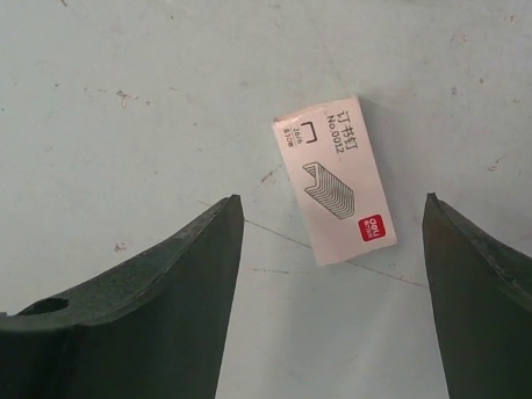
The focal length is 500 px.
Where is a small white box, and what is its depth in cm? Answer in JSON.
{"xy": [323, 138], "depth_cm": 16.7}
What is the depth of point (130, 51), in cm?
17.6
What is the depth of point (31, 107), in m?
0.179
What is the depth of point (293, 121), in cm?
16.6
